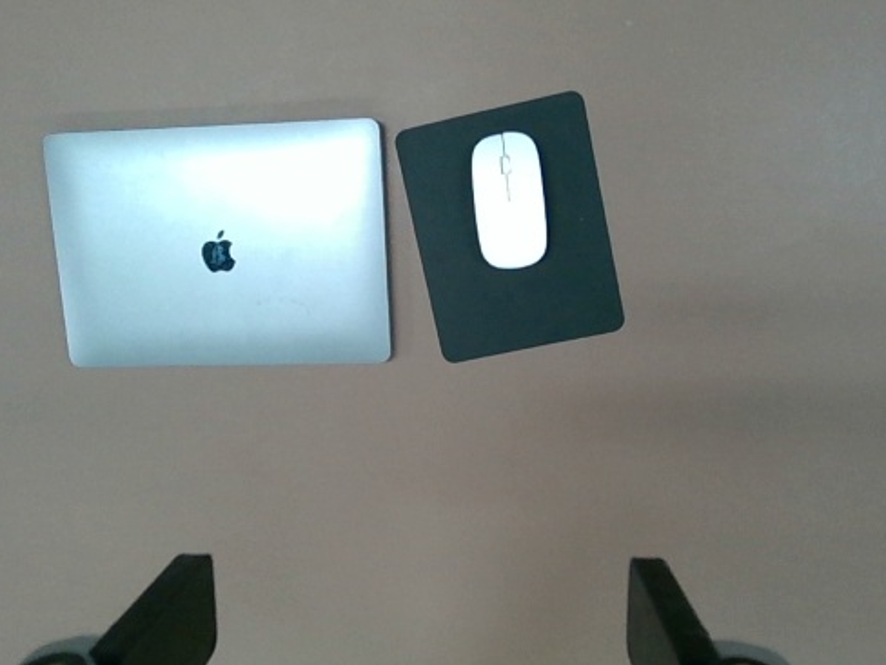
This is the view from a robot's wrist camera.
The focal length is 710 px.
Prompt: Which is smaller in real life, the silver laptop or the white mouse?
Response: the white mouse

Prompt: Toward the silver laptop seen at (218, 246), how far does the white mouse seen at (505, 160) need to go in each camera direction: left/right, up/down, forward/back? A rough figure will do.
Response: 25 cm to the left, then 7 cm down, then 4 cm forward

